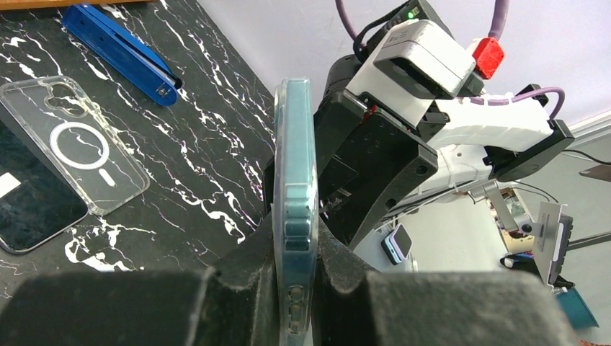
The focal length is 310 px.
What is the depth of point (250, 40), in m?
0.703
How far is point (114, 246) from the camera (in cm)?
31.6
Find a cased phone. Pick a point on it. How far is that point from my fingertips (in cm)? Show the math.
Where the fingertips would meet: pixel (294, 213), depth ≈ 14.9 cm
Cased phone: pixel (295, 158), depth ≈ 8.4 cm
Forward = object depth − fingertip depth = 8.4 − 14.9 = -6.5 cm
Right of the fingertips ≈ 0.1 cm
Down from the fingertips ≈ -2.2 cm
Total distance = √(forward² + right² + down²) = √((-6.5)² + 0.1² + (-2.2)²) = 6.9 cm
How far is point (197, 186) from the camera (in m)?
0.436
